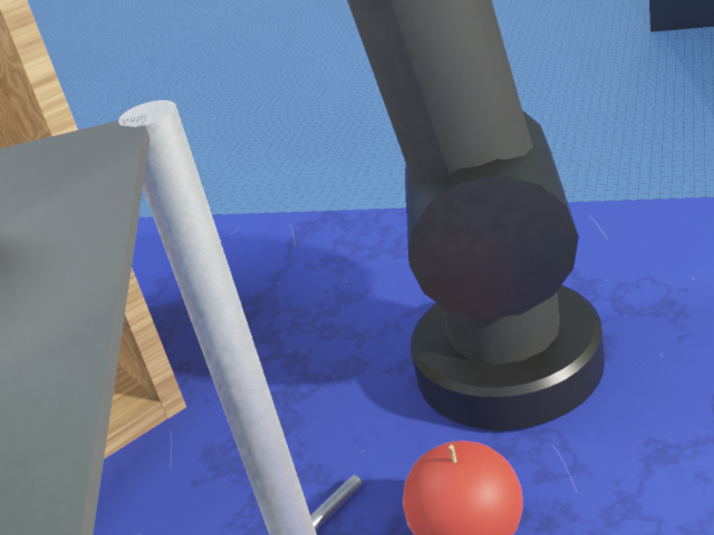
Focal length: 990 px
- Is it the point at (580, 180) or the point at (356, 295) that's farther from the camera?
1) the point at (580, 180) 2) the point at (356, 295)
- 1) the point at (580, 180)
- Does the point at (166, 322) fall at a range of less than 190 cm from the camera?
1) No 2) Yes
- 2) Yes
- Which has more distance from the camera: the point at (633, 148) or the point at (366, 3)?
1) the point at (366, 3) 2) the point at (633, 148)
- 2) the point at (633, 148)
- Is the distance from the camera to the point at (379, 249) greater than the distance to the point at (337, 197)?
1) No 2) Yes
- 1) No
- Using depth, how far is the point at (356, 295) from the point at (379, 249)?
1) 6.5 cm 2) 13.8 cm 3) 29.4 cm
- 1) 6.5 cm
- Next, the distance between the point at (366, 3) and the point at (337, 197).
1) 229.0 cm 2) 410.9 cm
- 1) 229.0 cm
